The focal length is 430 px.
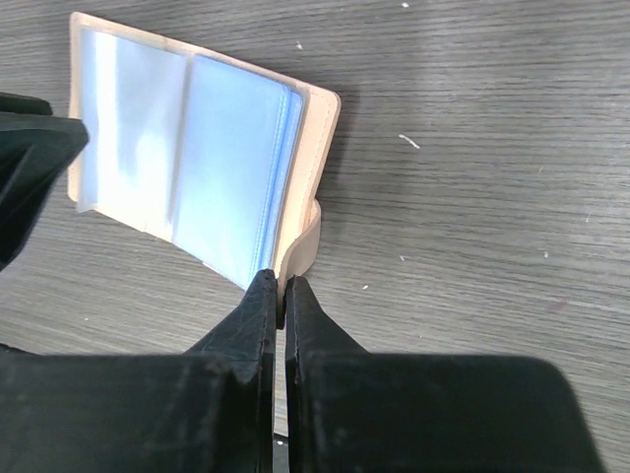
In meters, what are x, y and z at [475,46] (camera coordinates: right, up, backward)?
(0.059, 0.070, -0.160)

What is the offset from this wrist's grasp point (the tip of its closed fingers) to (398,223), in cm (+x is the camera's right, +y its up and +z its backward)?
(4.8, 2.3, -4.1)

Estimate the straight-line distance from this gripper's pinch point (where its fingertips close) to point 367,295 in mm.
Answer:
69

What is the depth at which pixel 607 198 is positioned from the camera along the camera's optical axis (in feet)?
0.53

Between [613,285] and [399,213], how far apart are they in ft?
0.28

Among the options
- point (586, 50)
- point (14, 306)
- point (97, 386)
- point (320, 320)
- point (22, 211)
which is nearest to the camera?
point (97, 386)

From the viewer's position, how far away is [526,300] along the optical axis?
18.2cm

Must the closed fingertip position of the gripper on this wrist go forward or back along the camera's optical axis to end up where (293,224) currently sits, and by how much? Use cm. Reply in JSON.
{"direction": "forward", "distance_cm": 3.9}

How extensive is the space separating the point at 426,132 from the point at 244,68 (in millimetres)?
84

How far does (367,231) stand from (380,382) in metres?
0.17

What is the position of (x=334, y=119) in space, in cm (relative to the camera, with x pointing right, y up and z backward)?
(0.7, 4.6, -16.9)

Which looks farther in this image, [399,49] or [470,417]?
[399,49]

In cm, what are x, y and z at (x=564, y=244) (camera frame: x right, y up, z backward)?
(9.7, -0.3, -17.0)

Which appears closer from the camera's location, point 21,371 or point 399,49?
point 21,371

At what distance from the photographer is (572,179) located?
0.533 ft

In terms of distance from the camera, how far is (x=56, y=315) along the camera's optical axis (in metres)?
0.30

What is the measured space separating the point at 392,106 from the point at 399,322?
9.9cm

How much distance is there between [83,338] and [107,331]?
0.092ft

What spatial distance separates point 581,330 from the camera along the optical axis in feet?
0.58

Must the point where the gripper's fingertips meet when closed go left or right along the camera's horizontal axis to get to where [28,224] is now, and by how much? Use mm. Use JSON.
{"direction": "left", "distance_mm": 114}

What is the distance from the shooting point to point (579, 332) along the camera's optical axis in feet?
0.58

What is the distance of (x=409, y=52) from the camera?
0.17m

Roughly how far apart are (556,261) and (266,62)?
14.7cm

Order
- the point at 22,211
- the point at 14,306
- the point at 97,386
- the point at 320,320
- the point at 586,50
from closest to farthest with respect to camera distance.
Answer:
the point at 97,386 → the point at 320,320 → the point at 586,50 → the point at 22,211 → the point at 14,306

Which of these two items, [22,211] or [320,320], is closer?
[320,320]

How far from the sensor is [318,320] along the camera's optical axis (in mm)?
100

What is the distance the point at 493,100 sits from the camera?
0.535ft
